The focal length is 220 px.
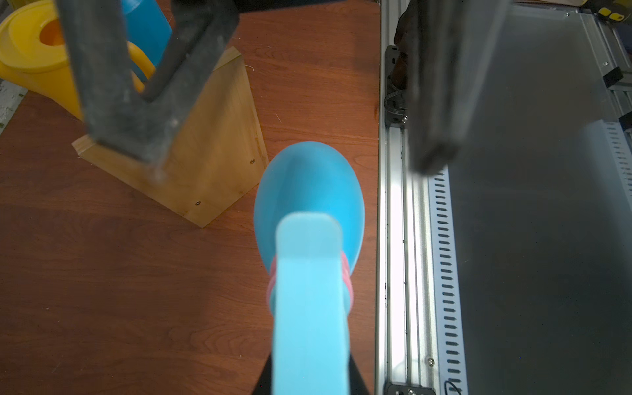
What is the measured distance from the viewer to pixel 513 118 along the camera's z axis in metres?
0.46

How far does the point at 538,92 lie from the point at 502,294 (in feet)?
1.39

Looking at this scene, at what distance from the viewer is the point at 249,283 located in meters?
0.35

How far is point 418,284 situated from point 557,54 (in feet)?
2.04

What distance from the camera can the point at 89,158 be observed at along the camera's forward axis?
0.17 m

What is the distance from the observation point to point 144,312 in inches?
13.08

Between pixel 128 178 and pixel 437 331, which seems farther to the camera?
pixel 437 331

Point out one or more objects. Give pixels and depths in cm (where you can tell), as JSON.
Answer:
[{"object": "light-blue spray bottle", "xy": [309, 192]}, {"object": "shelf rack", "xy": [212, 154], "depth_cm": 25.9}]

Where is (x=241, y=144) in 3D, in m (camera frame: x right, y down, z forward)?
(-0.089, -0.071, 0.284)

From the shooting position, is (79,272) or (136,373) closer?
(136,373)

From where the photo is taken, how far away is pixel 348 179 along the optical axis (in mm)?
130

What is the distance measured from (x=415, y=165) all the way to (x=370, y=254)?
343 mm

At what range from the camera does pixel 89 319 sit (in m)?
0.33

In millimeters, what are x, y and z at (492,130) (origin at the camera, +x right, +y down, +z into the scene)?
(367, -139, 447)

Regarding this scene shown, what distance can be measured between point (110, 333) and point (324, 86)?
0.54 m

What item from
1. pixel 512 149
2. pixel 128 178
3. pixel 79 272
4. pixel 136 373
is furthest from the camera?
pixel 512 149

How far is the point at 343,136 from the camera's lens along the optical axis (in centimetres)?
43.2

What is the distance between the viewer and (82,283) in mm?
342
